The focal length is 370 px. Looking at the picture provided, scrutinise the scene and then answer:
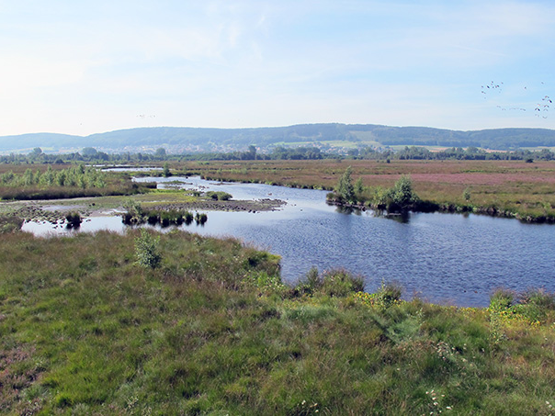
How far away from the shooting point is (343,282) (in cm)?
1723

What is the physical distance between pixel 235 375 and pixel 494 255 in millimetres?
24739

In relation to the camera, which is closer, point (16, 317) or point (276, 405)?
point (276, 405)

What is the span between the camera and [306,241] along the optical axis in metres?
29.9

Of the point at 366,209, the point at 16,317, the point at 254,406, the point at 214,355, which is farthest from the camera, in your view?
the point at 366,209

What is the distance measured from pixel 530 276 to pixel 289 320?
1825 centimetres

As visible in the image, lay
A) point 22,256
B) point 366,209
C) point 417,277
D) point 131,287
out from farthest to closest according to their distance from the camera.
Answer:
point 366,209
point 417,277
point 22,256
point 131,287

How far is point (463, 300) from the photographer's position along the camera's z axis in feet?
58.7

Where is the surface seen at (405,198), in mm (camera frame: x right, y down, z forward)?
(16385, -1161, 47802)

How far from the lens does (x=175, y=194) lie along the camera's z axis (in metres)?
61.9

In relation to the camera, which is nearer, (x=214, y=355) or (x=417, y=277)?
(x=214, y=355)

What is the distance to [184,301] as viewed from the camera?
1173 cm

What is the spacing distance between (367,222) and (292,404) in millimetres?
33823

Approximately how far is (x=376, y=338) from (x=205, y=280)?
24.0 ft

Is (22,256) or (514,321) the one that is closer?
(514,321)

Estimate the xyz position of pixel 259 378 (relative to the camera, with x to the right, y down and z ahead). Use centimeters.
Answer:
(-38, 356, 766)

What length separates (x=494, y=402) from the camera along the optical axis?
7.14 metres

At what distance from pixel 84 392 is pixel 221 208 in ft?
136

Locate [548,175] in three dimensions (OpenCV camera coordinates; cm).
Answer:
(5692, -675, 7964)

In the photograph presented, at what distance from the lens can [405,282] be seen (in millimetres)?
20227

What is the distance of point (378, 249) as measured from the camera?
27.8 metres

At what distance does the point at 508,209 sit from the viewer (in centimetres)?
4348

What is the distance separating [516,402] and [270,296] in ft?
28.4
